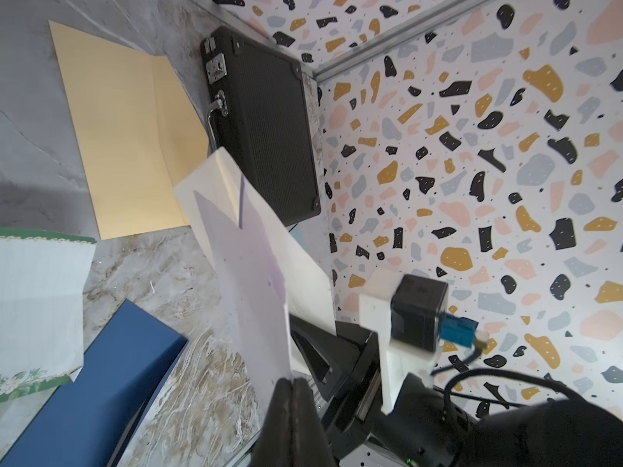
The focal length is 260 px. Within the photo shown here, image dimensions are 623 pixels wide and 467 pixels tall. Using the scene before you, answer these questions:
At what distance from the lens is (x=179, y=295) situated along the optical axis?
0.361m

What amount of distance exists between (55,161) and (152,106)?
0.435 feet

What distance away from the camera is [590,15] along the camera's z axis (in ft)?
1.607

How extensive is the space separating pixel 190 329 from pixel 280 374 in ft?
1.102

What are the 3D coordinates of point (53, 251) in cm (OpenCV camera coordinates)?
(-25.2, 1.6, 23.7)

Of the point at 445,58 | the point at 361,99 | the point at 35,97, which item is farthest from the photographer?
the point at 361,99

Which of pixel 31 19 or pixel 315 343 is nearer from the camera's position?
pixel 315 343

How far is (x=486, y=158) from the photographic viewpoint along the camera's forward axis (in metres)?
0.582

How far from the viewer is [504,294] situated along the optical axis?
596 millimetres

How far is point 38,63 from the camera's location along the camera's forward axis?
0.252 meters

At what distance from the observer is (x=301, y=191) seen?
51.6 centimetres

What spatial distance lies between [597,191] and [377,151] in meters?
0.410

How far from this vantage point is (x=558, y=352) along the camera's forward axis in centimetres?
56.2

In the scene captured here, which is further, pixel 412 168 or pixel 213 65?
pixel 412 168

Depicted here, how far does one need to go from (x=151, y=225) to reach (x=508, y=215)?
0.666m

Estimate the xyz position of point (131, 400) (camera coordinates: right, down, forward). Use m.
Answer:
(-0.225, 0.196, 0.305)

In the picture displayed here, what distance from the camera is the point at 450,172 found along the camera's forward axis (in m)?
0.616

